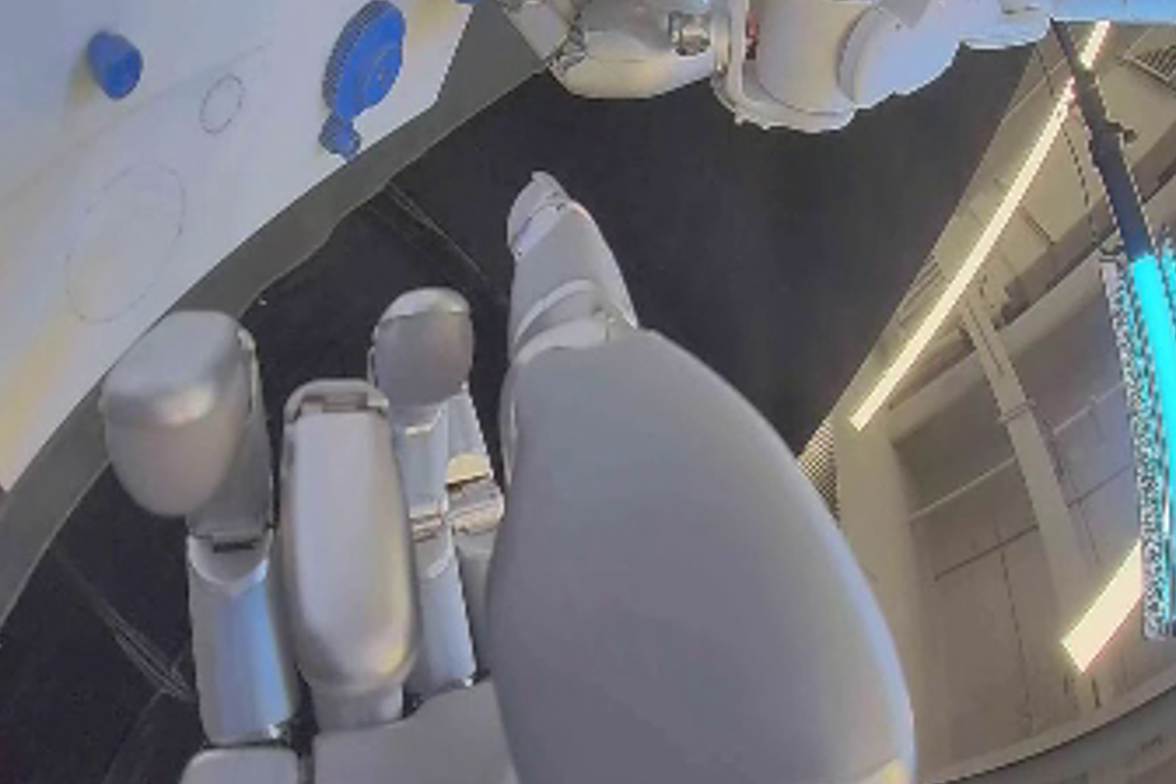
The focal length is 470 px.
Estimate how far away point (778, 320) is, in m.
1.148
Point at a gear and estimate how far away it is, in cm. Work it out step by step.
Location: (365, 68)
Edge pixels: (323, 144), (394, 4)
Size in the image = sqrt((394 - 323)**2 + (144 - 4)**2) = 157 px
Real size ~ 7.8 cm
Depth = focal length * real size / size in the image = 470 * 7.8 / 157 = 23.4 cm
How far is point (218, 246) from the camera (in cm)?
21.1
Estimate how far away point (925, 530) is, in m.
2.167
